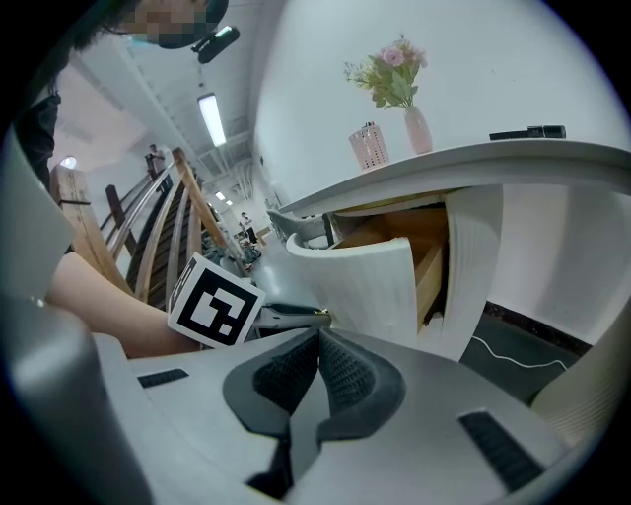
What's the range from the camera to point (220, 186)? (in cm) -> 353.8cm
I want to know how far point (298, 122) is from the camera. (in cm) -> 103.7cm
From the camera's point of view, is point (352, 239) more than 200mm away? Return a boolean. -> true
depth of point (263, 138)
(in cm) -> 188.2cm
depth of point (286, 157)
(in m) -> 1.608m
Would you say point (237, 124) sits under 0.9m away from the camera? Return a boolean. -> false
